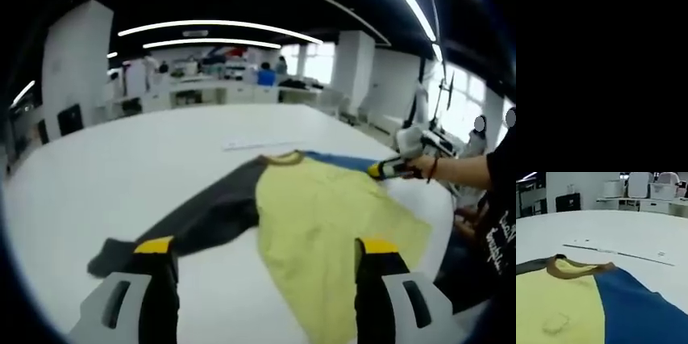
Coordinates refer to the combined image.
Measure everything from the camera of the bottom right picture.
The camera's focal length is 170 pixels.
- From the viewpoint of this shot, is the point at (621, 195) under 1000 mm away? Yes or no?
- no
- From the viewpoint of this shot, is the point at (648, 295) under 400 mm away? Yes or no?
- yes
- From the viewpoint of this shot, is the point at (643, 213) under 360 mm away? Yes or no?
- no
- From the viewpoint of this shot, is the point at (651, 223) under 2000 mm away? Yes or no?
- yes
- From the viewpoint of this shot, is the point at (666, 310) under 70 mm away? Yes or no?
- no
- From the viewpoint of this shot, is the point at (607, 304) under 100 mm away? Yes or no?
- no
